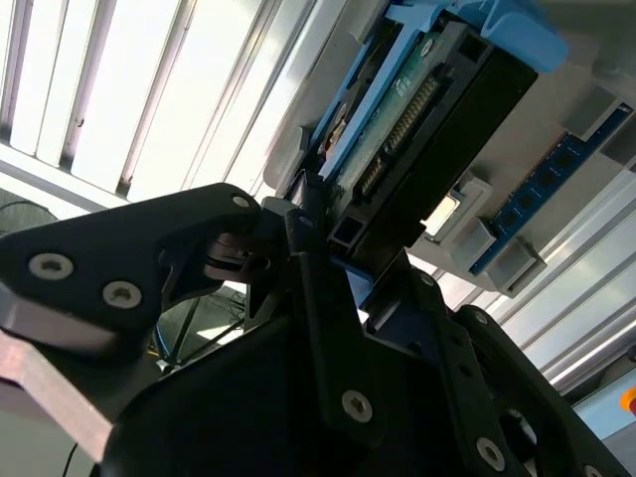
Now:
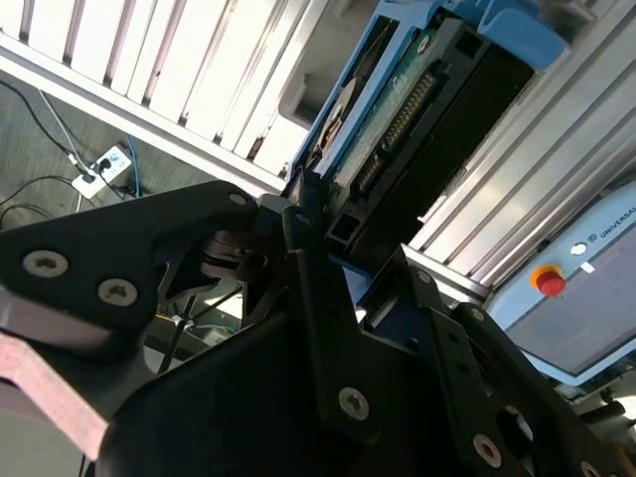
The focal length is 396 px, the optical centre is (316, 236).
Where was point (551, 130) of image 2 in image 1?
out of view
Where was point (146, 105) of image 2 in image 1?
[67, 169]
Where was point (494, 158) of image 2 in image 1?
[583, 238]
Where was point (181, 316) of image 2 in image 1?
[168, 361]
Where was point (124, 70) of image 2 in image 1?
[28, 118]
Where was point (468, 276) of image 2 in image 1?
hidden
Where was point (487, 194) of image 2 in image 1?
[567, 284]
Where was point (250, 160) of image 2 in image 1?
hidden
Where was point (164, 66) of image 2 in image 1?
[88, 110]
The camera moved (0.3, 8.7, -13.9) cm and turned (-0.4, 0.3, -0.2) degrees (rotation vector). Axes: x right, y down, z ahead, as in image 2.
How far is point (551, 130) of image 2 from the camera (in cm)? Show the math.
In image 1: out of view, so can't triangulate
Depth ≈ 41.7 cm
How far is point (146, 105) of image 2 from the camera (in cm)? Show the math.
In image 1: (67, 169)
Lens distortion: small
Without the rotation = (67, 169) rotated by (0.4, -0.3, 0.2) degrees = (64, 165)
Disparity in x = 64 - 146 = -82 px
Pixels from centre = 64 - 316 = -252 px
Depth = (focal length · move right - pixels from centre · move ahead) / disparity = (396 · 0.3 - (-252) · (-13.9)) / (-82) = (118.8 - 3502.8) / (-82) = -3384 / (-82) = 41.3 cm
